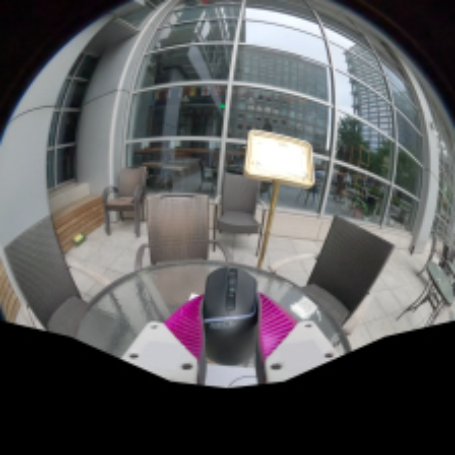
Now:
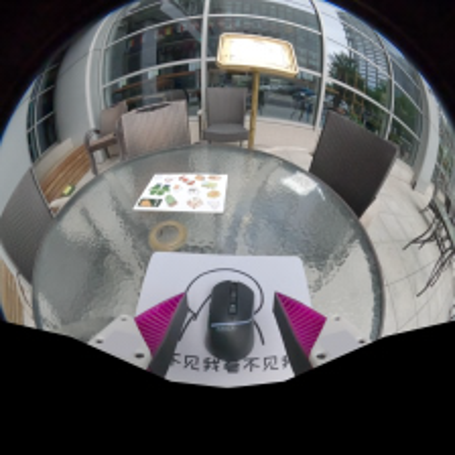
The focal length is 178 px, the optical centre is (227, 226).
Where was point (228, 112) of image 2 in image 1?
[241, 201]
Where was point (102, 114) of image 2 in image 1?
[122, 173]
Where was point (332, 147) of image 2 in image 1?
[334, 251]
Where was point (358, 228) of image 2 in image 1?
[341, 337]
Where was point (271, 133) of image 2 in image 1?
[278, 222]
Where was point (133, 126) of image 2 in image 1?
[157, 213]
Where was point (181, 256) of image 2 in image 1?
[222, 367]
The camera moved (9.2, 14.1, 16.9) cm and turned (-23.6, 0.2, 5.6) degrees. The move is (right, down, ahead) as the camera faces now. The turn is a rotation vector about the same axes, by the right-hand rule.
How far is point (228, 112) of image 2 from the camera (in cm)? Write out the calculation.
Match in image 1: (241, 201)
Lens distortion: too large to triangulate
Estimated depth: about 196.0 cm
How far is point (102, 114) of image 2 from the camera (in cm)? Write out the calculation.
Match in image 1: (122, 173)
Lens distortion: too large to triangulate
Estimated depth: about 181.4 cm
